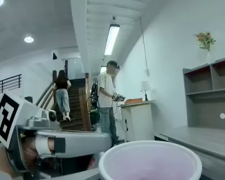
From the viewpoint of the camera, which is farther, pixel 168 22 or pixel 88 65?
pixel 88 65

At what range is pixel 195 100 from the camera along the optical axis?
0.839 metres

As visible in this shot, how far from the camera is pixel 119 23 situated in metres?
2.403

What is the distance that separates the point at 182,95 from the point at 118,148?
4.166ft

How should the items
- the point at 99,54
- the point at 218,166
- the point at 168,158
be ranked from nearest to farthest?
the point at 168,158 → the point at 218,166 → the point at 99,54

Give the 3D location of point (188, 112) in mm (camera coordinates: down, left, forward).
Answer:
(190, -727, 816)

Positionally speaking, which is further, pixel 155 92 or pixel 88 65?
pixel 88 65

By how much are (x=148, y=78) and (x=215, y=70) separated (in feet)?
4.334

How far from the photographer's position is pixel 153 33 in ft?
5.487

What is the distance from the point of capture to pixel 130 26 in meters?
2.458

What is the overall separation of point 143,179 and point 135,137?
1.328 metres

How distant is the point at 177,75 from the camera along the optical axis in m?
1.160

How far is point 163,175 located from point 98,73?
522.9cm

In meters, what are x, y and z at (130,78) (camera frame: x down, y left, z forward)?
(-0.332, -0.466, 2.869)

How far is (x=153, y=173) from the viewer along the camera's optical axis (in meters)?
0.072

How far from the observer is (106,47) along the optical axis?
109.02 inches

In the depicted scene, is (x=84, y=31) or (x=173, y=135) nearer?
(x=173, y=135)

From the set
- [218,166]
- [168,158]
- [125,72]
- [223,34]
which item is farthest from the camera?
[125,72]

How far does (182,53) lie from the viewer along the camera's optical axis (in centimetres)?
105.6

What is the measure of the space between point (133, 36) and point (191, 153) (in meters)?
2.920

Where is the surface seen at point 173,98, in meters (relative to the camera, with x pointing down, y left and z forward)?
(0.074, -0.789, 1.211)

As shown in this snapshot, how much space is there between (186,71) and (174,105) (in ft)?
1.731

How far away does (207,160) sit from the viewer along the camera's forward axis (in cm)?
30.5
